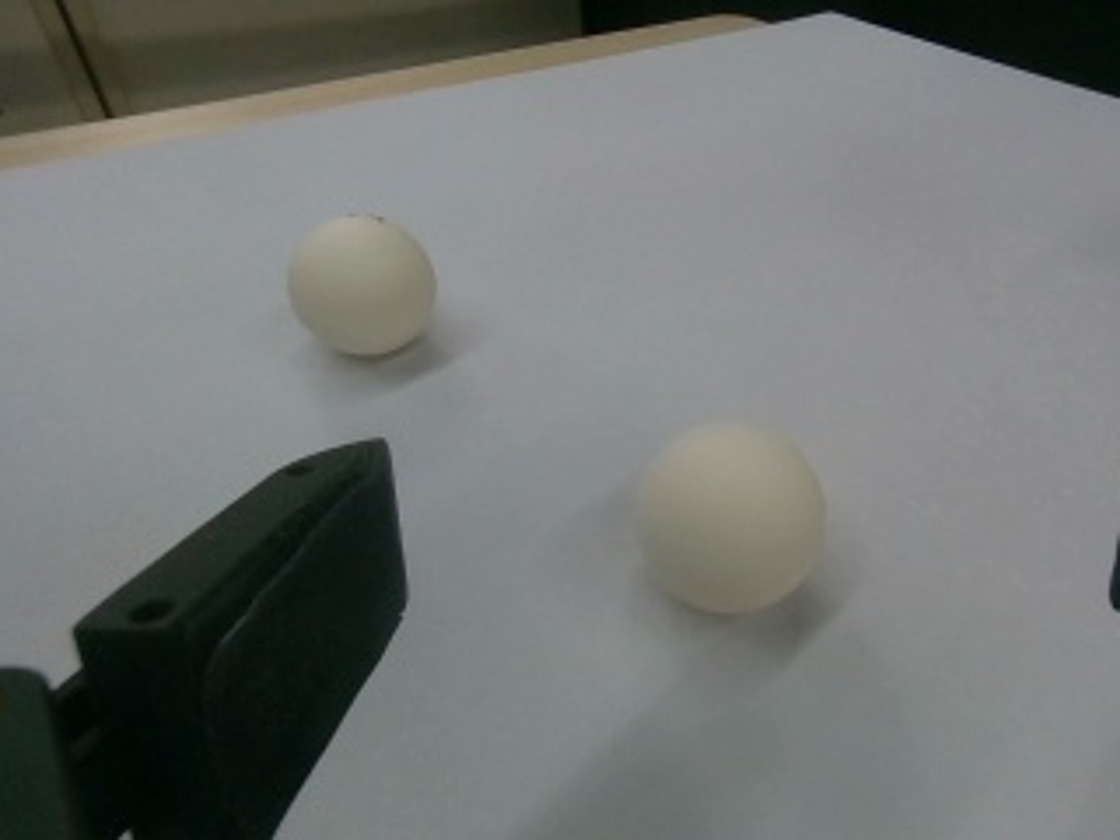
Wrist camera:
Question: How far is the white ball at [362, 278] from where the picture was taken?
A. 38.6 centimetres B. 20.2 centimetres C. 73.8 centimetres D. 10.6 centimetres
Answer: B

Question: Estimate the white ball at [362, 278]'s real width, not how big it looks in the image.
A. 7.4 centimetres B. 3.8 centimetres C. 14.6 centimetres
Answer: B

